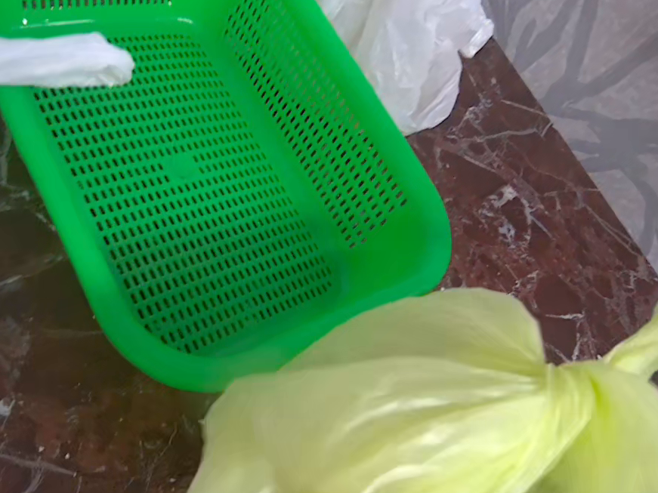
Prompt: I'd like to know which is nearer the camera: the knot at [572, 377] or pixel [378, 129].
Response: The knot at [572, 377]

